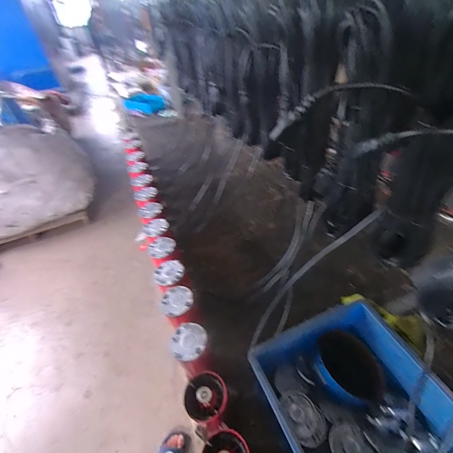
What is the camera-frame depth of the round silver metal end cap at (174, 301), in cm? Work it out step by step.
Edge pixels: (160, 301), (193, 301)
True span parallel to the image plane ~ 7.8 cm
Span in the image = 193 - 160 = 33 px
Focal length ~ 250 px
Depth = focal length * true span / span in the image = 250 * 7.8 / 33 = 59.1 cm
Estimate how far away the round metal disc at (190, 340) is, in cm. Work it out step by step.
Edge pixels: (188, 322), (188, 361)
True span parallel to the image plane ~ 8.0 cm
Span in the image = 361 - 322 = 39 px
Depth = focal length * true span / span in the image = 250 * 8.0 / 39 = 51.3 cm
